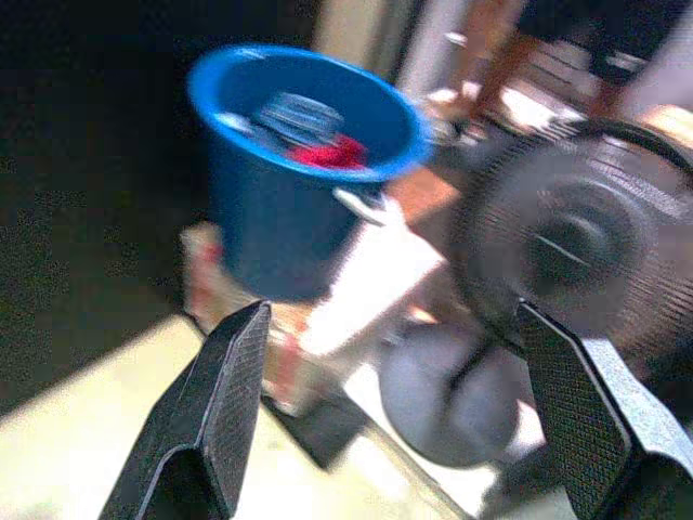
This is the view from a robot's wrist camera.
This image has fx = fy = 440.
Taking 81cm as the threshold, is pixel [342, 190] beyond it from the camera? nope
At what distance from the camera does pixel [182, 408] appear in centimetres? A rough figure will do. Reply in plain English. I'd say 7cm.
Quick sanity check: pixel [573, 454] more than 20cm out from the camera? nope
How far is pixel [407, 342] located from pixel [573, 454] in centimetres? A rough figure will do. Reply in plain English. Around 92cm.
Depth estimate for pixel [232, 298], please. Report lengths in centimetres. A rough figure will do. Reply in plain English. Roughly 74cm from the viewpoint.
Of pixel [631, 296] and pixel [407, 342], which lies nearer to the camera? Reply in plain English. Pixel [631, 296] is the nearer one.
